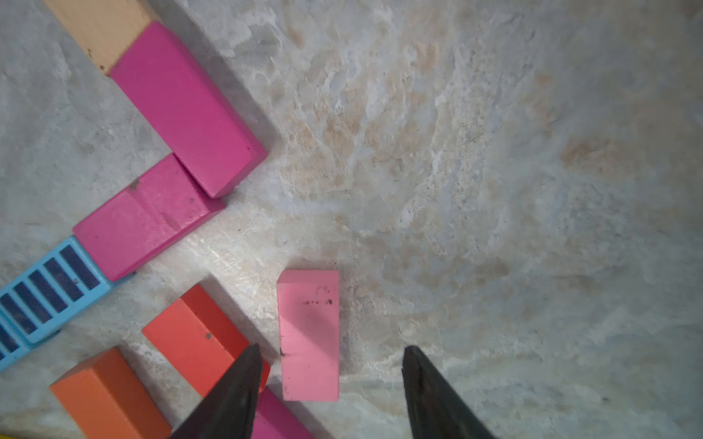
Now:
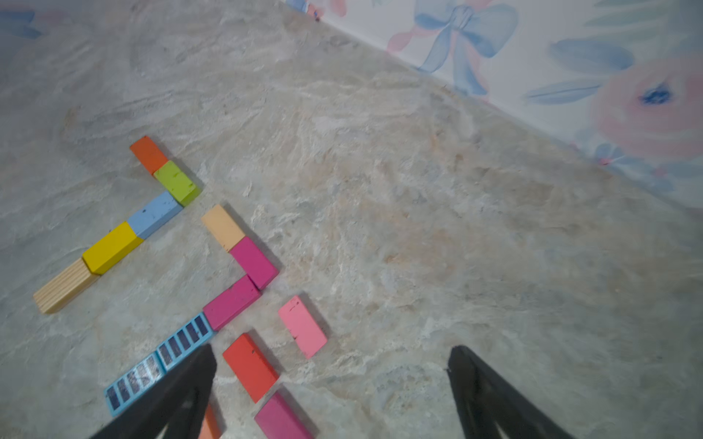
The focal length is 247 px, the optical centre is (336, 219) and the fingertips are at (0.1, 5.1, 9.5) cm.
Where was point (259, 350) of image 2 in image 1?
[228, 320]
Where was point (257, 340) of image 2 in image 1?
[222, 300]
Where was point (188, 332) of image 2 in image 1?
[53, 278]
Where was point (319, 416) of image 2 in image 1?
[342, 430]
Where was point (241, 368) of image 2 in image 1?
[187, 350]
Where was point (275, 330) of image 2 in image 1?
[261, 286]
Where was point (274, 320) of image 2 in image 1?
[257, 266]
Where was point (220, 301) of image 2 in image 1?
[113, 219]
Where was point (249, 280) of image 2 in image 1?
[182, 172]
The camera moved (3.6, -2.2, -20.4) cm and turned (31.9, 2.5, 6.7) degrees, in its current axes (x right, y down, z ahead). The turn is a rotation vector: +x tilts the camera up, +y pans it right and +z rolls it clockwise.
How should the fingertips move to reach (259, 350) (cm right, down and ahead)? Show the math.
Same point in image 1: (228, 320)
Lens distortion: small
Corrected for the turn = (228, 320) rotated by (-31.9, -2.5, -6.7) degrees = (175, 595)
Shift in y = 595 − 350 = 245 px
Pixels from centre = 595 − 219 = 376 px
Depth = (focal length × move down − pixels from centre × move ahead) / shift = (247 × (-2.2) − 376 × (-20.4)) / 245 = (-543.4 − (-7670.4)) / 245 = 7127 / 245 = 29.1 cm
Right of the camera ≈ -9.0 cm
Down from the camera ≈ 14.5 cm
Offset = (right, down, depth) − fingertips = (-9.0, 14.5, 29.1) − (0.1, 5.1, 9.5) = (-9.1, 9.4, 19.6) cm
If I closed now, would that point be between the fingertips? no
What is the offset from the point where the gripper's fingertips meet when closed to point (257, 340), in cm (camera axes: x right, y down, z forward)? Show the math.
Same point in image 1: (222, 300)
Lens distortion: small
Corrected for the turn = (222, 300) rotated by (-31.9, -2.5, -6.7) degrees = (172, 546)
Shift in y = 546 − 340 = 206 px
Pixels from centre = 546 − 219 = 327 px
Depth = (focal length × move down − pixels from centre × move ahead) / shift = (247 × (-2.2) − 327 × (-20.4)) / 206 = (-543.4 − (-6670.8)) / 206 = 6127.4 / 206 = 29.7 cm
Right of the camera ≈ -9.5 cm
Down from the camera ≈ 13.6 cm
Offset = (right, down, depth) − fingertips = (-9.5, 13.6, 29.7) − (0.1, 5.1, 9.5) = (-9.6, 8.5, 20.2) cm
If I closed now, would that point be between the fingertips? no
